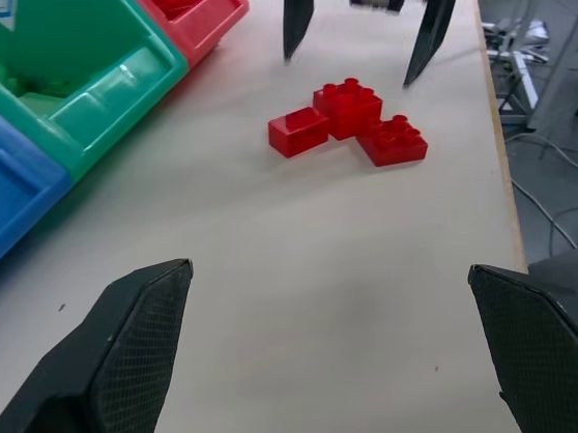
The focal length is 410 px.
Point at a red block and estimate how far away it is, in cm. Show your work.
Location: (349, 104)
Edges: (336, 85), (364, 130)
Size in pixels = sqrt((364 - 336)**2 + (130 - 85)**2) = 53 px
Physical size ~ 3.1 cm
Distance = focal length * physical size / size in pixels = 410 * 3.1 / 53 = 24.0 cm
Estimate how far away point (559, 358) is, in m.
0.067
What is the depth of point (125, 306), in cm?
6.8
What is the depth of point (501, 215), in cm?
20.2
